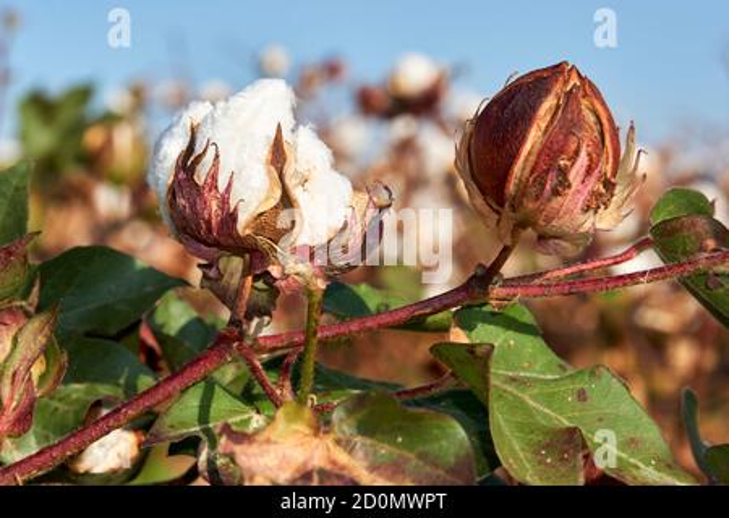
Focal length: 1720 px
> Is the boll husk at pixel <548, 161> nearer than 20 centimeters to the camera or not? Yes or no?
no
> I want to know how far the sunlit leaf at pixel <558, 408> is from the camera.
approx. 46.1 centimeters
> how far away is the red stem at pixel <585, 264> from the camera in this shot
approx. 47.6 centimeters
